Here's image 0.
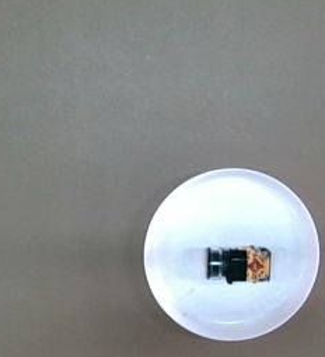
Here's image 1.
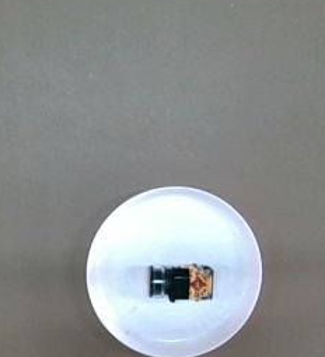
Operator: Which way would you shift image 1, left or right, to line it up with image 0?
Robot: Right.
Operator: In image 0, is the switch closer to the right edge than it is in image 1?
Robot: Yes.
